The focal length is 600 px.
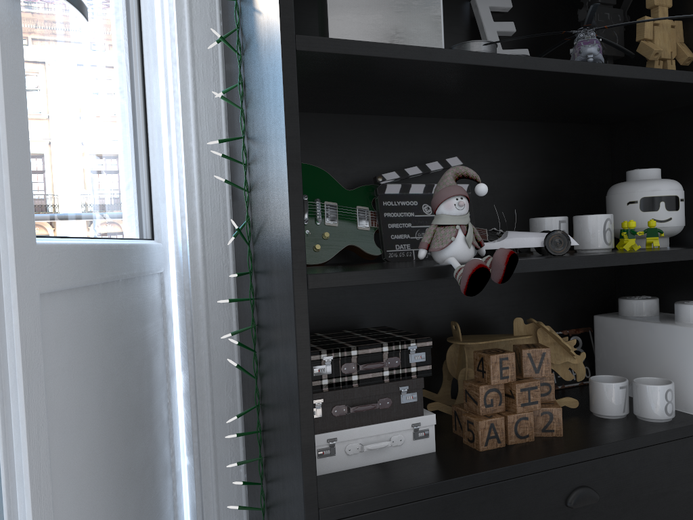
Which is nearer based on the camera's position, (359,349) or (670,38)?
(359,349)

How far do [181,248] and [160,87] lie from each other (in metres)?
0.35

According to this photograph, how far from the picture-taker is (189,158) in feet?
3.48

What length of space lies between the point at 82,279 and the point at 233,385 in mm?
418

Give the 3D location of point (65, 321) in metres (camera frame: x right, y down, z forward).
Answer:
(-0.33, 0.07, 0.71)

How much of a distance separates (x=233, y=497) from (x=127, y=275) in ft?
1.51

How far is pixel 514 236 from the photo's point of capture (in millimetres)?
994

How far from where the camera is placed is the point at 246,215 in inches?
38.2

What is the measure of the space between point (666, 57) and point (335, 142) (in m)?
0.68

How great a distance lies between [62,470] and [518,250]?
909 millimetres

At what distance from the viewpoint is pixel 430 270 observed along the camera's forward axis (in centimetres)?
83

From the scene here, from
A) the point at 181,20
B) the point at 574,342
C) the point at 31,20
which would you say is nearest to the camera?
the point at 31,20

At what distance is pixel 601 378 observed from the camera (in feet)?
3.75

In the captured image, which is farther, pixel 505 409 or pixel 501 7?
pixel 501 7

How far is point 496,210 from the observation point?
1.27 metres

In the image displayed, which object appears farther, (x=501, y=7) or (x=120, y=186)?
(x=501, y=7)

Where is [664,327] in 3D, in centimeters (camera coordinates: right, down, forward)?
(60, 12, 113)

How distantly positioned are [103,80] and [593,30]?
2.75 ft

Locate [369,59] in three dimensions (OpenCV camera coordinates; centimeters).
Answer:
(3, -28, 81)

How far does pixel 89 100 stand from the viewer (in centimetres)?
85

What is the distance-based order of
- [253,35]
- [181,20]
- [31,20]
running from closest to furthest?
1. [31,20]
2. [253,35]
3. [181,20]

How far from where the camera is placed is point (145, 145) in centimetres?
111

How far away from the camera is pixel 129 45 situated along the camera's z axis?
1.04 meters
